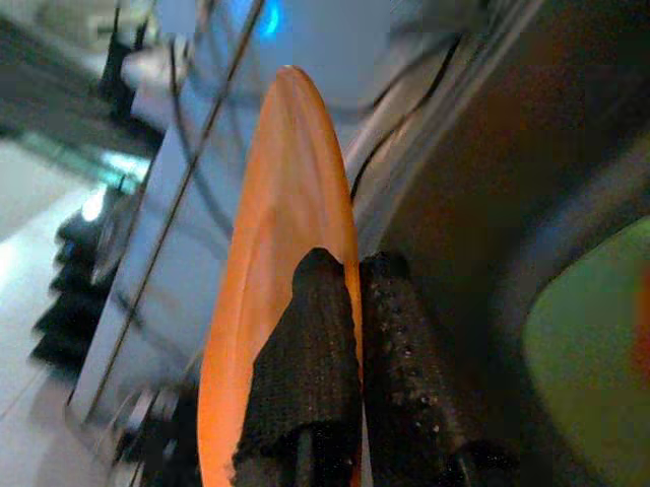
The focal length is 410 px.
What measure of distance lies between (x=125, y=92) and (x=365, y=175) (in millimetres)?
311

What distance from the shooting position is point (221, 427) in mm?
213

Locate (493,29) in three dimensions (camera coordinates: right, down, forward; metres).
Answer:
(0.150, -0.184, 0.359)

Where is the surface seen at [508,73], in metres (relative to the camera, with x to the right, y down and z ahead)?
(0.157, -0.140, 0.346)

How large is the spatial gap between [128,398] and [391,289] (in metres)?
0.812

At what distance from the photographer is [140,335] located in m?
0.648

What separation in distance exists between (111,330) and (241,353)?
50.4 cm

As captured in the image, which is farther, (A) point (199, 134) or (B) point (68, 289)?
(B) point (68, 289)

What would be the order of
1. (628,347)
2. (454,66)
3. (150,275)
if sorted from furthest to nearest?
(150,275) > (454,66) > (628,347)

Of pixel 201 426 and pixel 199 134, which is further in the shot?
pixel 199 134

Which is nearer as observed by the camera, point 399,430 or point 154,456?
point 399,430

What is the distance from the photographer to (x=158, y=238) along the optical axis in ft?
1.756

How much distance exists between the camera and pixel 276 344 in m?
0.068

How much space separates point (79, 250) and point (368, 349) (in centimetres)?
67.5

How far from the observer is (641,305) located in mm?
302

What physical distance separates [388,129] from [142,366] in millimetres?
565

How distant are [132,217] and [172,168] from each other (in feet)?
0.286

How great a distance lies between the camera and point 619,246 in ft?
1.119

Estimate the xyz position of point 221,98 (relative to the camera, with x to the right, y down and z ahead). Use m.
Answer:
(-0.110, -0.149, 0.437)

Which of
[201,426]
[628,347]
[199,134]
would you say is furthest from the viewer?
[199,134]

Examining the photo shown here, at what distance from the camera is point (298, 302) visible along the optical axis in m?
0.073

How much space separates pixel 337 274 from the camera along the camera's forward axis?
0.081 metres

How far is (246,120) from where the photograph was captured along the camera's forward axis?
17.65 inches
